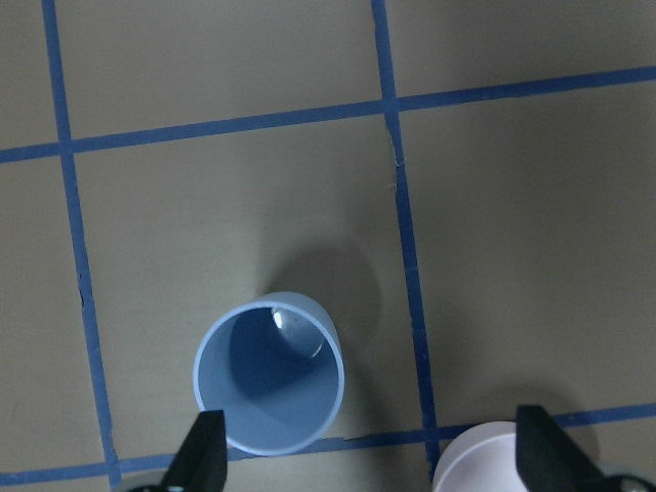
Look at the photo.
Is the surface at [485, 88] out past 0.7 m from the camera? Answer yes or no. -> No.
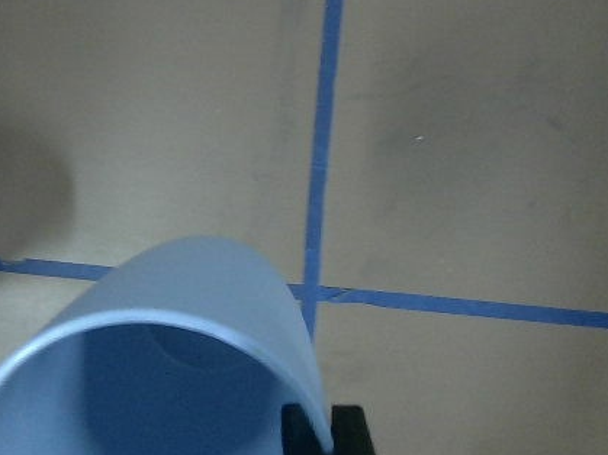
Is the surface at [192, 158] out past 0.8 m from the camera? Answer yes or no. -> No.
